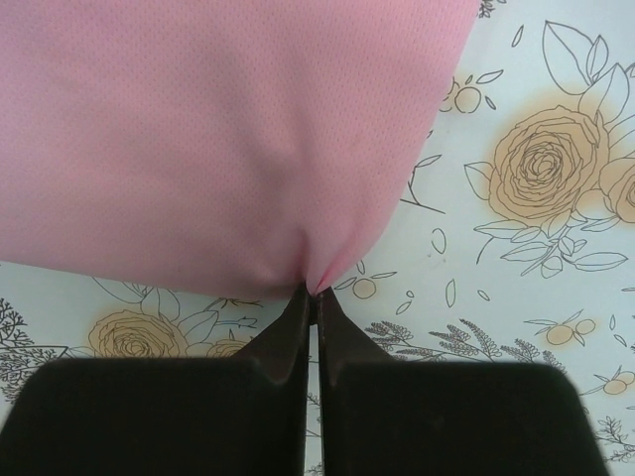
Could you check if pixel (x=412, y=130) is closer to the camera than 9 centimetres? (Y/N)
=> N
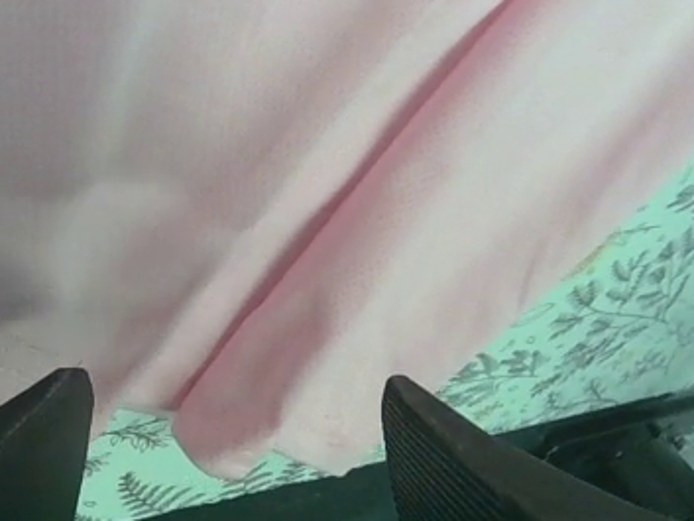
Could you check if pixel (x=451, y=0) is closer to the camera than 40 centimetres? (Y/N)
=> Y
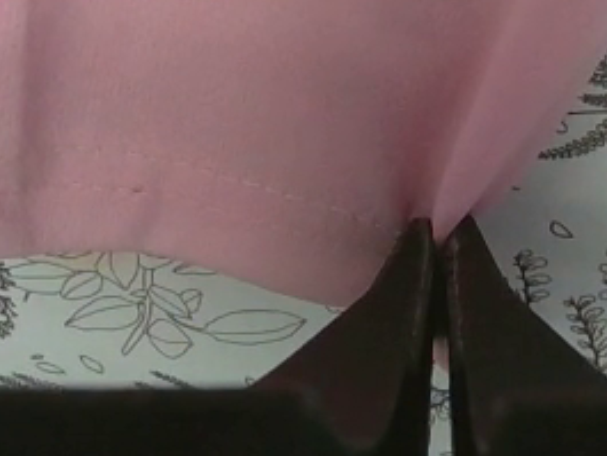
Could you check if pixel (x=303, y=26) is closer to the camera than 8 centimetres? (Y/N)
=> N
